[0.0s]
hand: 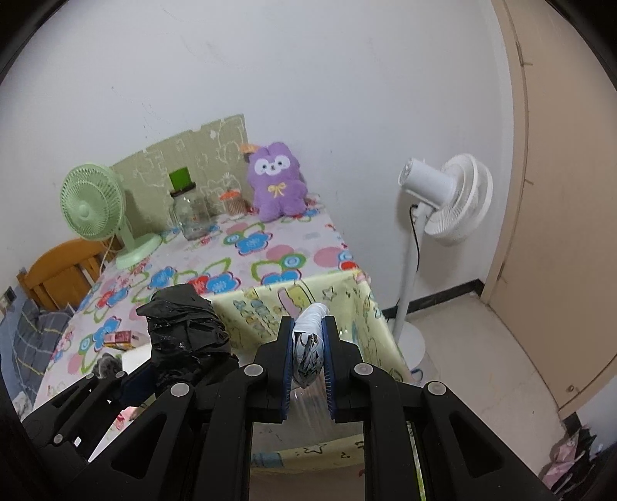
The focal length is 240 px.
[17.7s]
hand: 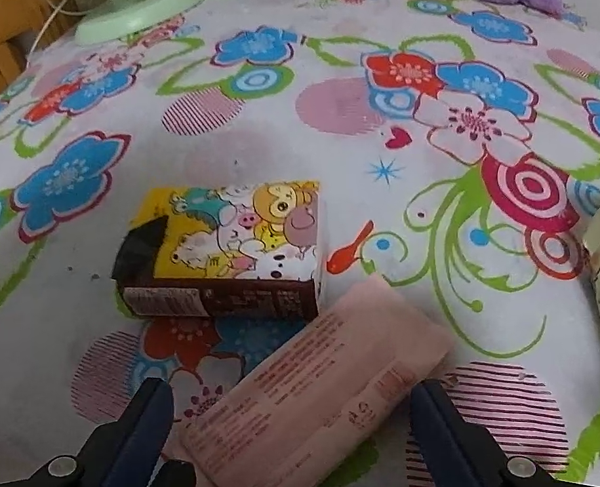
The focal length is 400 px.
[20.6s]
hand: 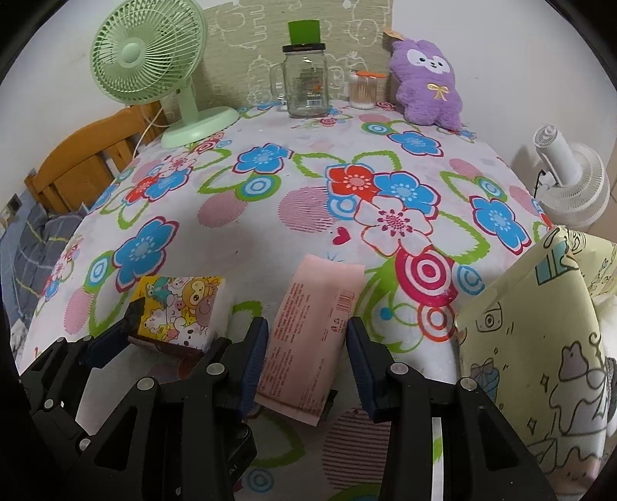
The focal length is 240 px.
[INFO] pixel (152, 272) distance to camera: 7.1 in.
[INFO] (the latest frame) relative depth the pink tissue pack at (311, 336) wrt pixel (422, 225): -2.8 in.
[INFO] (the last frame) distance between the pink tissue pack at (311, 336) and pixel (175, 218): 7.6 in.
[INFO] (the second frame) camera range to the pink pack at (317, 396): 4.4 in.
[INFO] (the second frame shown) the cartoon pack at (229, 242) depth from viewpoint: 5.3 in.
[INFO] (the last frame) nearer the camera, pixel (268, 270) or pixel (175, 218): Pixel (268, 270).
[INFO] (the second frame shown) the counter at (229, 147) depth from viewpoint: 8.3 in.
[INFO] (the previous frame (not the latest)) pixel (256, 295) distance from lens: 5.1 in.
